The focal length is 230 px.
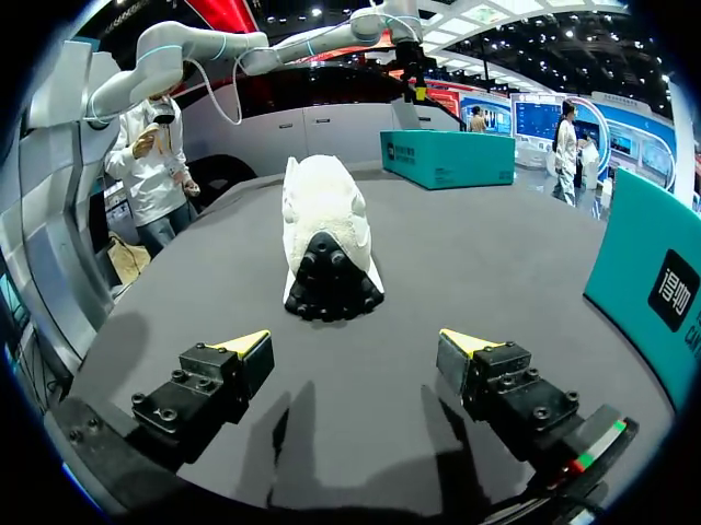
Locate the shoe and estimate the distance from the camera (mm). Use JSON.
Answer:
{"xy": [323, 219], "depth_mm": 155}

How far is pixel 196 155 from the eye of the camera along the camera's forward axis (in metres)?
2.104

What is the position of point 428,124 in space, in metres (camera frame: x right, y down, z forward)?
(0.934, -1.626, 2.527)

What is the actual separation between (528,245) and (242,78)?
9.828 feet

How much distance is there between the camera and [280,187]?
0.705 m

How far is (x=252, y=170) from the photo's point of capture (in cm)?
241.1

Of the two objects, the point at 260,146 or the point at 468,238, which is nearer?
the point at 468,238

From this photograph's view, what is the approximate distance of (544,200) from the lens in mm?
425

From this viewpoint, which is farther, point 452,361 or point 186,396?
point 452,361

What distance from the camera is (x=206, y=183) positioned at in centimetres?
230.0

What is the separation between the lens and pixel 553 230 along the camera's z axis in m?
0.292

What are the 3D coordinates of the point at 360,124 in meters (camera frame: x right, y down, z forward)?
(0.066, -1.489, 2.414)

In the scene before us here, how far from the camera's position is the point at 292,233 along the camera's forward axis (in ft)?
0.556

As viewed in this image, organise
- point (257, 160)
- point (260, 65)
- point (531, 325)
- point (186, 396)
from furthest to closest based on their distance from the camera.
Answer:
point (257, 160)
point (260, 65)
point (531, 325)
point (186, 396)

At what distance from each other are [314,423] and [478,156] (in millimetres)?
606

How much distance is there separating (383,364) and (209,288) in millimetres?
224

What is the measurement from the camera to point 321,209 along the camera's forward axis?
0.156 m

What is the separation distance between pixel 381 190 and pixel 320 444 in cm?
51.5
